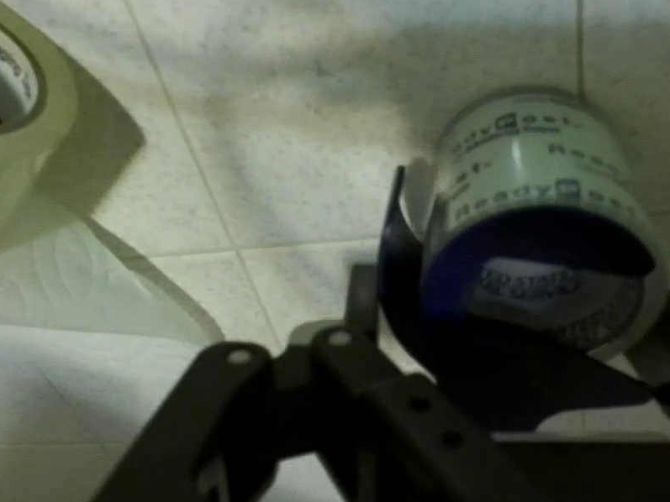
Input: Is the surface at <4, 285> farther from the camera than the dark dispenser guard at <514, 380>, or is it the other way around?
Options: the surface at <4, 285> | the dark dispenser guard at <514, 380>
Output: the surface at <4, 285>
